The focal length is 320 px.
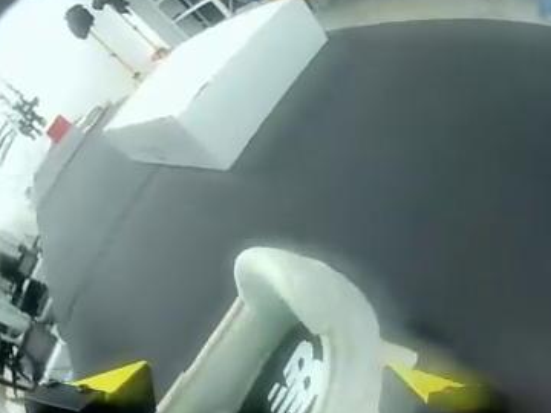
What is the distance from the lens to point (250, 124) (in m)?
0.416

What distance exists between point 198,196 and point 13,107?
1420 millimetres

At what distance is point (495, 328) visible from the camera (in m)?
0.153

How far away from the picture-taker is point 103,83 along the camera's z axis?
3.881m

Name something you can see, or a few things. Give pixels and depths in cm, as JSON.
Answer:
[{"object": "dark insole", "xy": [291, 407], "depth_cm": 15.2}]

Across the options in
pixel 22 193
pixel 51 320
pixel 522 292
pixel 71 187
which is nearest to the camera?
pixel 522 292

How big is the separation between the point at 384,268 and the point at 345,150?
0.442ft

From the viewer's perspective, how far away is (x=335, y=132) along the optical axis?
1.097 ft

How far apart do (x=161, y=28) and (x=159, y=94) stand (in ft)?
15.814

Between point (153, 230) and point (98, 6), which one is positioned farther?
point (98, 6)

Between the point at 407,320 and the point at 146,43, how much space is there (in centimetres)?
515.8

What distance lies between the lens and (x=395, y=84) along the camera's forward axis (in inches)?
12.85

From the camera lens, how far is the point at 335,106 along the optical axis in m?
0.362

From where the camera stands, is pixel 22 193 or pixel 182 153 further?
pixel 22 193

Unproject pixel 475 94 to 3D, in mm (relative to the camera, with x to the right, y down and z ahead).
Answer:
(192, -117, 259)

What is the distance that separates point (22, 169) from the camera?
10.429 feet

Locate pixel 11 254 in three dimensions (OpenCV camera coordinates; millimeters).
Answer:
(-2902, 409, 2654)

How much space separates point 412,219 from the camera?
0.751 ft
